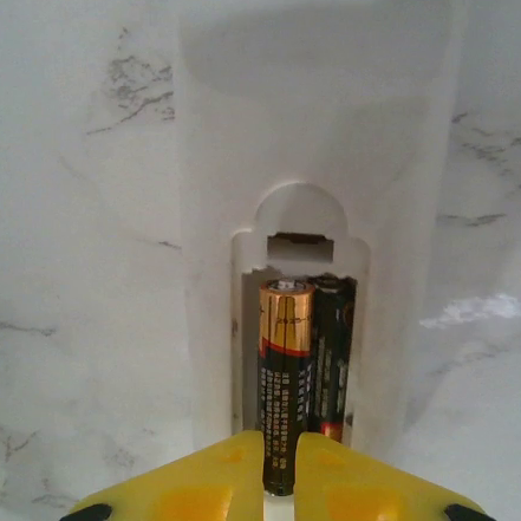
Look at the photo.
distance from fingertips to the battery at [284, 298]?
3.4 centimeters
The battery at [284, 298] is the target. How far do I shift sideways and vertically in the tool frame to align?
0.1 centimeters to the right / 3.3 centimeters up
